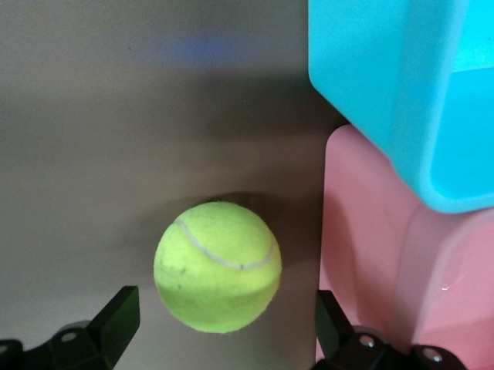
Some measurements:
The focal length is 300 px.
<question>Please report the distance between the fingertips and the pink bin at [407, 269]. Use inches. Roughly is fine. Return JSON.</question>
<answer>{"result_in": 4}</answer>
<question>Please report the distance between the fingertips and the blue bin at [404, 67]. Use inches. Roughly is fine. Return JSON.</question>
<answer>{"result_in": 5}</answer>
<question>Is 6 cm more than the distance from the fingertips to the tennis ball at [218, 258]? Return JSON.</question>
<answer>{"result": true}</answer>
